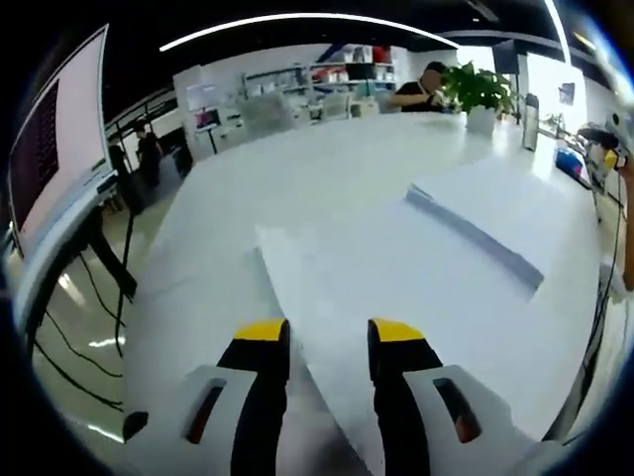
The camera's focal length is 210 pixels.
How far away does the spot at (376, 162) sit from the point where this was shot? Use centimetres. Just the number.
42.1
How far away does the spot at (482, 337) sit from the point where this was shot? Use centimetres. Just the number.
11.3
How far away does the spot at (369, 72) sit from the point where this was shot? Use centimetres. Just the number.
330.3
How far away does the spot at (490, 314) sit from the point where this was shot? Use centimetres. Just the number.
12.4
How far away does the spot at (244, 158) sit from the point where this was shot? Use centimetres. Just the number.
66.0
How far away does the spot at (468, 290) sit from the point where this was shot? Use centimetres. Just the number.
15.0
